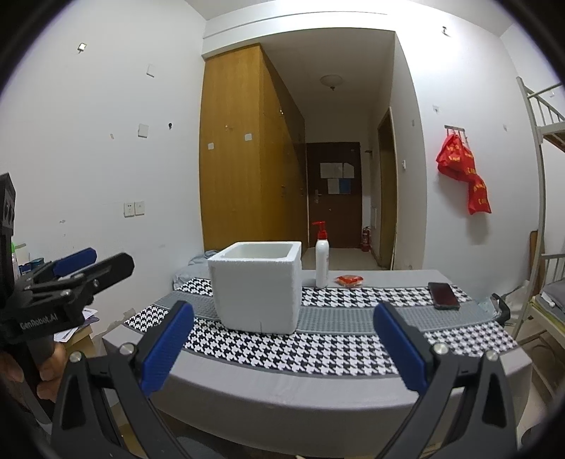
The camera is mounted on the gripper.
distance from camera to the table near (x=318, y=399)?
0.8 ft.
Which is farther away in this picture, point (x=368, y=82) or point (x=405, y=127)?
Point (x=368, y=82).
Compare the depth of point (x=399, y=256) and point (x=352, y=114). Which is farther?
Point (x=352, y=114).
